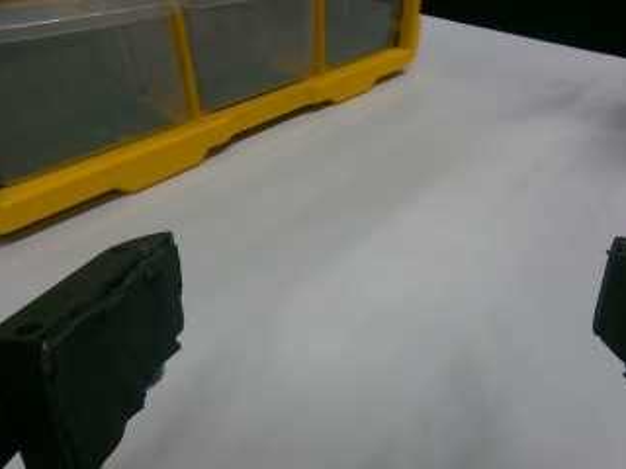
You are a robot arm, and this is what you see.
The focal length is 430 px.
depth of the spot at (143, 90): 26 centimeters
d(the spot at (263, 161), the spot at (98, 413)): 24 centimeters
range to the spot at (98, 413): 7 centimeters
depth reading for the spot at (69, 165): 25 centimeters
